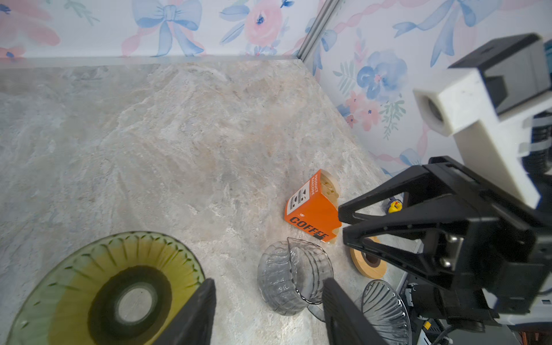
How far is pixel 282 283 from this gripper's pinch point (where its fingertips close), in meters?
0.211

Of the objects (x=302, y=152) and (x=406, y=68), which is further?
(x=406, y=68)

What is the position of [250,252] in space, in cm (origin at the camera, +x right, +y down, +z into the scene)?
(-3.9, 12.8, 34.9)

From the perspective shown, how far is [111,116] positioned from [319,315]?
48.4 centimetres

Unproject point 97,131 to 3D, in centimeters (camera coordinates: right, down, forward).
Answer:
(-29.3, -7.1, 32.4)

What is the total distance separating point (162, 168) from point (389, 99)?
685 millimetres

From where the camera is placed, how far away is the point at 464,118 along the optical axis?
11.0 cm

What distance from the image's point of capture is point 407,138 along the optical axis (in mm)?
630

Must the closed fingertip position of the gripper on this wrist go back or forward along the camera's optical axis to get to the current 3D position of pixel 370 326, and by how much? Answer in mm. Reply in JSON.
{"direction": "back", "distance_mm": 30}

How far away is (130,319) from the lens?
0.169m

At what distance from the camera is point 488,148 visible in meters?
0.117

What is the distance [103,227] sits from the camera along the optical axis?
10.78 inches

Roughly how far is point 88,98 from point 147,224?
24.2cm

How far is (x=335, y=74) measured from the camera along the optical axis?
730 mm

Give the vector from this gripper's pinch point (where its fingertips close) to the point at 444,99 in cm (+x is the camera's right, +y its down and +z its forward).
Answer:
(9.8, -9.2, 1.5)

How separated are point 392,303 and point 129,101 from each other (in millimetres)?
604

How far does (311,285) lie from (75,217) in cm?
37.3

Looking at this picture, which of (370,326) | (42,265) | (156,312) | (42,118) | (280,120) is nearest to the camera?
(370,326)

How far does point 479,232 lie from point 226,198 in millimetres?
334

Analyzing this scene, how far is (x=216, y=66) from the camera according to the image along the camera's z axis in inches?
20.42

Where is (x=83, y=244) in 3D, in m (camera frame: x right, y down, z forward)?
(-0.251, 0.085, 0.257)

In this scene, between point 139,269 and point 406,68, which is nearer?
point 139,269

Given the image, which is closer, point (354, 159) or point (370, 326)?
point (370, 326)

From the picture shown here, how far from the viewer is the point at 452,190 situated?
0.442ft

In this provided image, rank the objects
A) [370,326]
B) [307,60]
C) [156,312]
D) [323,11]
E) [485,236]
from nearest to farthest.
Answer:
[370,326] → [485,236] → [156,312] → [323,11] → [307,60]

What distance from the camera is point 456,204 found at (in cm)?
12.6

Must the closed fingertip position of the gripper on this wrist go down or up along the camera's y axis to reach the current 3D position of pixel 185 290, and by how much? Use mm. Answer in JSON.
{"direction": "down", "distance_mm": 49}
